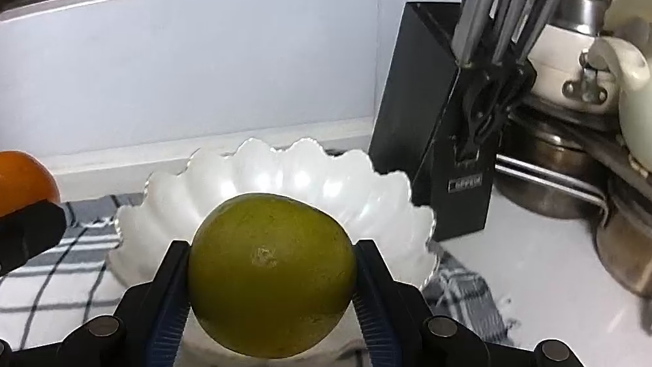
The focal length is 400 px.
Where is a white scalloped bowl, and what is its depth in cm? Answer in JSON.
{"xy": [372, 205], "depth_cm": 39.4}
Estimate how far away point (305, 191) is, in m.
0.438
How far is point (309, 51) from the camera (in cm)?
47.1
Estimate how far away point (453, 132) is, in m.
0.342
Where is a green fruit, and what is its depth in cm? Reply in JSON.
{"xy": [271, 276], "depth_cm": 9.5}
